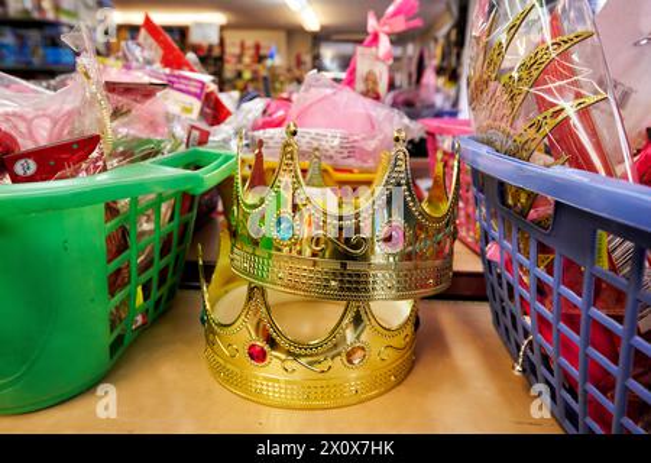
3D dist the cellophane wrapped package seen at (340, 125) to the spot at (277, 343) - 17 inches
nearer to lens (the cellophane wrapped package seen at (340, 125) / the gold toy crown seen at (345, 233)) - the gold toy crown
the red packaging seen at (162, 47) depth from viewpoint - 45 inches
closest to lens, the spot at (277, 343) or the spot at (356, 167) - the spot at (277, 343)
the spot at (321, 392) depth - 28 inches
measured depth of the spot at (605, 148) - 27 inches
